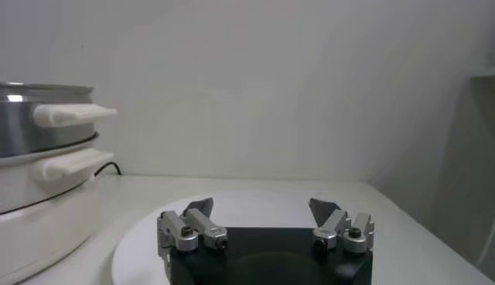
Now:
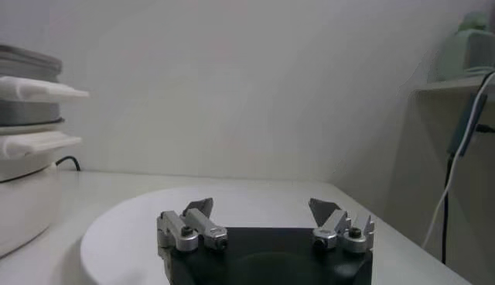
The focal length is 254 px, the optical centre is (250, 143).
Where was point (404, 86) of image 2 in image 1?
[456, 73]
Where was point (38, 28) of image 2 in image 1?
[78, 44]
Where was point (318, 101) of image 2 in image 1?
[352, 96]
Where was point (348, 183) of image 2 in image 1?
[389, 182]
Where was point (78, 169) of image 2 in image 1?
[119, 174]
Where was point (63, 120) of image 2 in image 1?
[97, 135]
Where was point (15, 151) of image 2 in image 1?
[53, 173]
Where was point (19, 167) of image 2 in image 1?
[60, 185]
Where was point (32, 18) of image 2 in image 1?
[73, 35]
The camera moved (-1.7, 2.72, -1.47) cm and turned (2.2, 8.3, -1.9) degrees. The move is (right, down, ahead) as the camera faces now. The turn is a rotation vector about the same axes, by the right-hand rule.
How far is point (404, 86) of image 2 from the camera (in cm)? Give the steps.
Match in image 1: (456, 73)
Lens distortion: small
With the camera's turn undone = (456, 73) rotated by (-2.2, -8.3, 1.9) degrees = (401, 95)
Disparity in y = 95 - 86 = 9 px, too small to triangulate
Depth by eye ≈ 66.5 cm
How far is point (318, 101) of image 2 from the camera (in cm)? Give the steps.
Match in image 1: (352, 96)
Lens distortion: small
With the camera's turn undone = (352, 96) rotated by (-2.2, -8.3, 1.9) degrees = (312, 111)
Disparity in y = 111 - 101 = 10 px
Pixels from centre = 111 - 143 = -32 px
Depth = (focal length * move down - pixels from centre * move ahead) / disparity = (254 * 2.72 - (-32) * (-1.47)) / 10 = (690.88 - 47.04) / 10 = 643.84 / 10 = 64.4 cm
